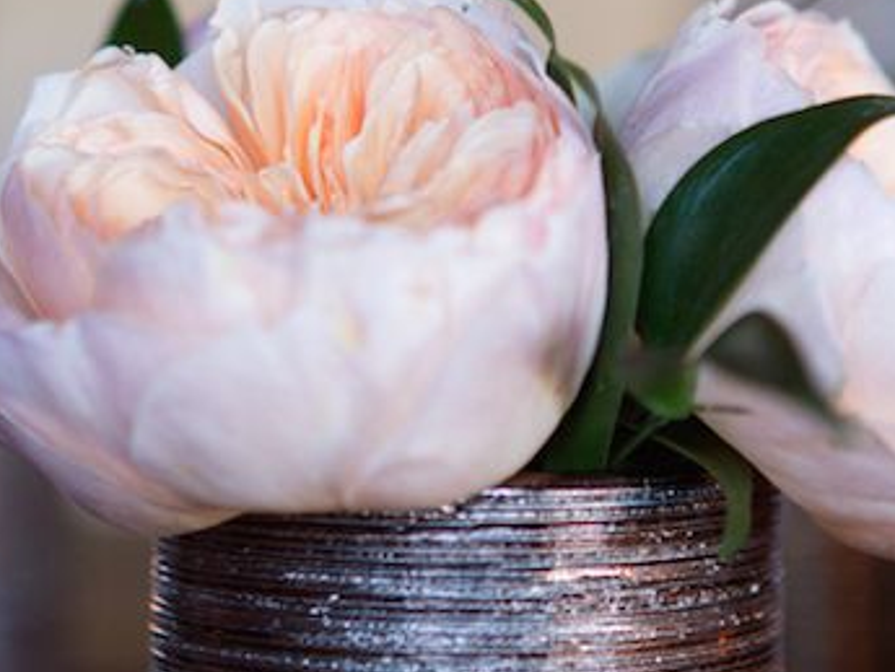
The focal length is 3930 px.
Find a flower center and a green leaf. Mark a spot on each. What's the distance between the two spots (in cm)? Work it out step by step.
Flower center: pixel (325, 123), depth ≈ 50.6 cm
Green leaf: pixel (616, 320), depth ≈ 50.2 cm
Gap across the image ≈ 4.5 cm
Depth gap = 50.6 − 50.2 = 0.4 cm
Total distance = √(gap across the image² + depth gap²) = √(4.5² + 0.4²) = 4.5 cm
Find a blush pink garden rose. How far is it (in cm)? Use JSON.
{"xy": [286, 265], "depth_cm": 46.7}
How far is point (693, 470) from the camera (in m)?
0.520
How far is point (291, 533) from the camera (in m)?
0.505
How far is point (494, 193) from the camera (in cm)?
48.3
